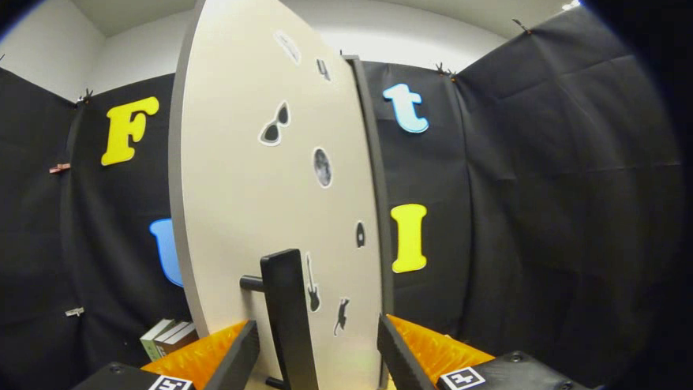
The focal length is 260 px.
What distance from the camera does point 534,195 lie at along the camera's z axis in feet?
3.213

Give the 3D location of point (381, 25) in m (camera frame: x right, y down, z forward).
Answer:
(0.293, -1.362, 1.427)

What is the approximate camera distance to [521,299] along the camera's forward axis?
95.3 cm

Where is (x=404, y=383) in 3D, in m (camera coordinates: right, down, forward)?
(0.030, 0.094, 0.084)

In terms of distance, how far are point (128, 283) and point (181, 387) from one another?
3.503ft

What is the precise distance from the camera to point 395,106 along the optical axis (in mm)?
1310

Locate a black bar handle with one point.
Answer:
(291, 331)

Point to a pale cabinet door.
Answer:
(252,180)

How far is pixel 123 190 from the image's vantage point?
2.515 ft

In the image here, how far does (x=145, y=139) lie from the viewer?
2.715ft

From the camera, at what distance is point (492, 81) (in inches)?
45.29

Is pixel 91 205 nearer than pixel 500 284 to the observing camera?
Yes

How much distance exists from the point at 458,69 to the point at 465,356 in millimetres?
1923

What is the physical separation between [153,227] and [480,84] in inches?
72.16

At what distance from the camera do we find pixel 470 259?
1278 millimetres

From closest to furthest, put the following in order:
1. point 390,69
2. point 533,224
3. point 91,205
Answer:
1. point 91,205
2. point 533,224
3. point 390,69

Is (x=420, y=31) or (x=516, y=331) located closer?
(x=516, y=331)

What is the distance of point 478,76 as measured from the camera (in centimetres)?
125.5

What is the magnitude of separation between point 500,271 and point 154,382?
56.33 inches
